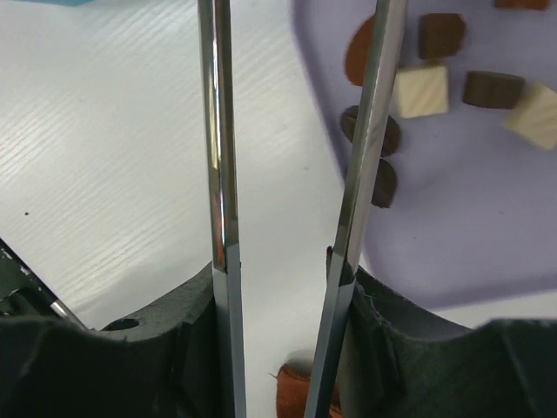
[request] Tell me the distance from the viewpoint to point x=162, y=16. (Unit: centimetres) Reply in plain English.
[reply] Roughly 21.5 cm from the viewpoint.
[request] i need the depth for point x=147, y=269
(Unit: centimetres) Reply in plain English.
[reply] About 29.7 cm from the camera.
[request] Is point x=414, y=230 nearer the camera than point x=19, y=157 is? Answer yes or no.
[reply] yes
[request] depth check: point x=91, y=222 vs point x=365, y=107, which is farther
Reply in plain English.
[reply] Point x=91, y=222 is more distant.
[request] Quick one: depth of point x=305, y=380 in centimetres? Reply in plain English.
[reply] Roughly 28.3 cm.
